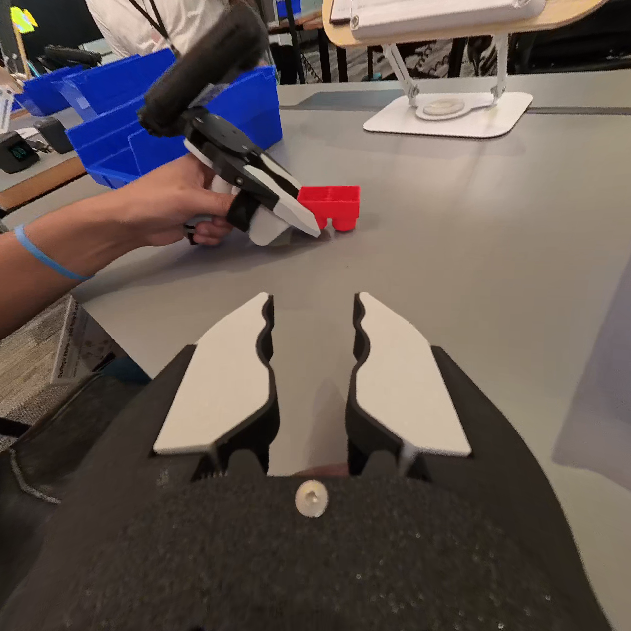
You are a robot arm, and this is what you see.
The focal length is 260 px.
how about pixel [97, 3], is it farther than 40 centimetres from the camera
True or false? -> true
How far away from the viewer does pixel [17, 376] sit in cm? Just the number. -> 126.4
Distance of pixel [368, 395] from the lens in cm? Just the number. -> 7.4
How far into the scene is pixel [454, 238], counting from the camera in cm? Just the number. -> 25.7
